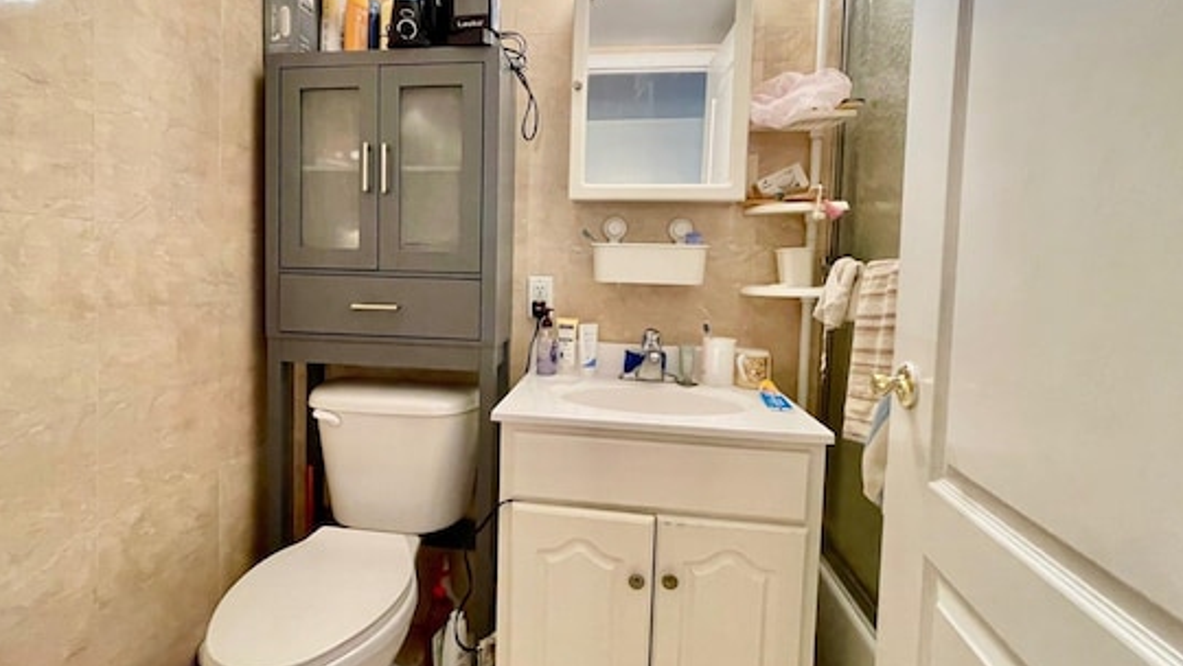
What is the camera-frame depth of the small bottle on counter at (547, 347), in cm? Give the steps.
Edges: (549, 311), (546, 376)
Real size parallel to the image plane ≈ 19.1 cm
Size in the image = √((549 - 546)² + (376 - 311)²) = 65 px
Focal length ≈ 550 px
Distance from the camera = focal length × real size / size in the image = 550 × 19.1 / 65 = 161.6 cm
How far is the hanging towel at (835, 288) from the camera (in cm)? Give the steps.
Edges: (846, 256), (828, 329)
Real size parallel to the image plane ≈ 17.2 cm
Size in the image = √((846 - 828)² + (329 - 256)²) = 75 px
Distance from the camera = focal length × real size / size in the image = 550 × 17.2 / 75 = 126.1 cm
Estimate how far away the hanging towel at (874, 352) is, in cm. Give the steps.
Edges: (877, 260), (864, 443)
Real size parallel to the image plane ≈ 37.8 cm
Size in the image = √((877 - 864)² + (443 - 260)²) = 183 px
Distance from the camera = focal length × real size / size in the image = 550 × 37.8 / 183 = 113.6 cm
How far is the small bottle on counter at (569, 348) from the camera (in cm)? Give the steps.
Edges: (568, 317), (568, 373)
Real size parallel to the image plane ≈ 16.4 cm
Size in the image = 373 - 317 = 56 px
Distance from the camera = focal length × real size / size in the image = 550 × 16.4 / 56 = 161.1 cm
